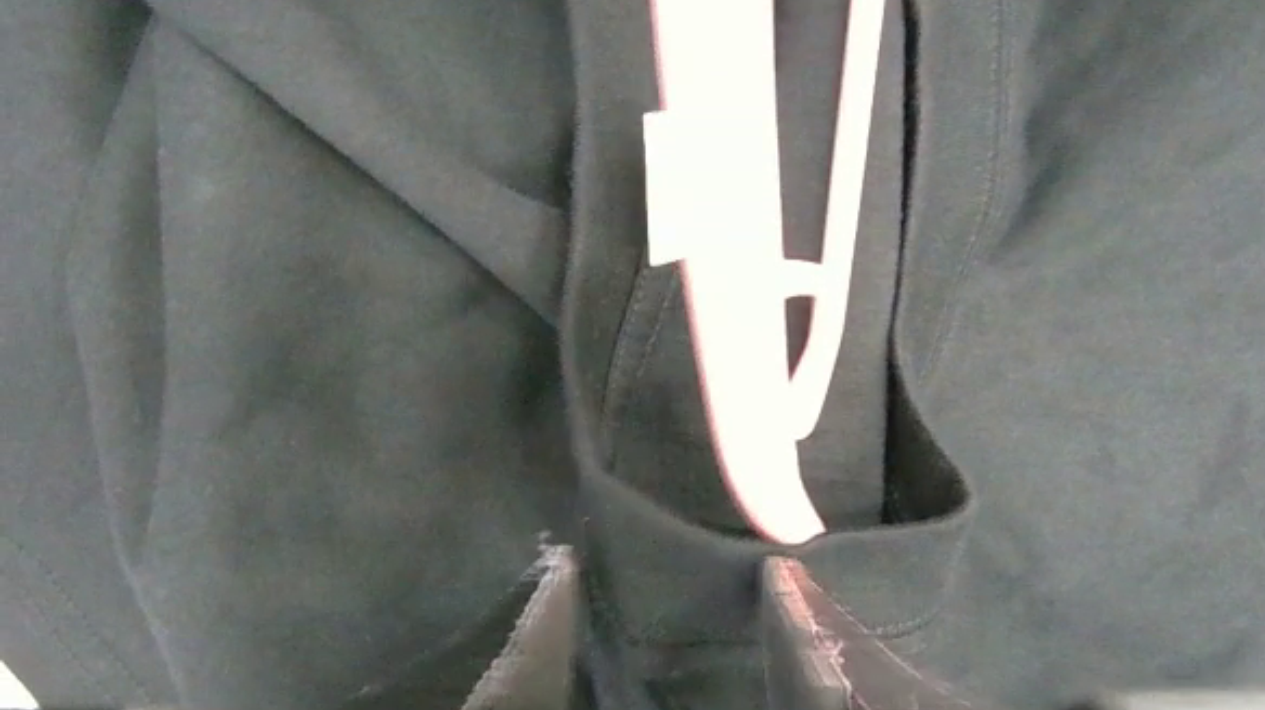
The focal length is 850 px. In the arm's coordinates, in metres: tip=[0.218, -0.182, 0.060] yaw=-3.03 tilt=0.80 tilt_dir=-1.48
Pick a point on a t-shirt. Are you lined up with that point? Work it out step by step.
T-shirt: at (343, 336)
Spot straight below the gripper: (675, 573)
Offset right in the picture ≈ -0.062 m
Offset up in the picture ≈ 0.042 m
Picture right, in the arm's axes = (cos(yaw), sin(yaw)) = (cos(-3.03), sin(-3.03)) = (-0.994, -0.111)
Picture up, in the arm's axes = (-sin(yaw), cos(yaw)) = (0.111, -0.994)
Move = offset right × picture right + offset up × picture up = -0.062 × (-0.994, -0.111) + 0.042 × (0.111, -0.994) = (0.066, -0.035) m
Target = tip + move = (0.218, -0.182) + (0.066, -0.035) = (0.284, -0.217) m
Length of the move = √(0.066² + (-0.035)²) = 0.075 m
Lined up (within 0.02 m)? 0.075 ≥ 0.02, so no
